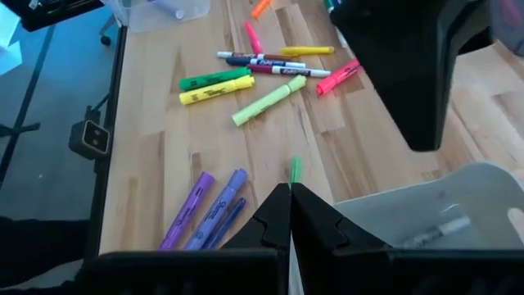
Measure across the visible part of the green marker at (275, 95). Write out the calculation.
True size ≈ 12.3 cm
Opposite edges: (234, 121), (305, 77)
Size in pixels = √((305 − 234)² + (121 − 77)²) = 84 px
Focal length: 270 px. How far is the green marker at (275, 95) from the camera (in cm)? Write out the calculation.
Distance from the camera = focal length × true size / size in pixels = 270 × 12.3 / 84 = 39.5 cm
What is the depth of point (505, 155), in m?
0.293
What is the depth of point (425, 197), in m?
0.249
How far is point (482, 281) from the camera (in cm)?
3.6
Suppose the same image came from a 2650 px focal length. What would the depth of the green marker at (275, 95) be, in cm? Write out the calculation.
Distance from the camera = focal length × true size / size in pixels = 2650 × 12.3 / 84 = 388.0 cm
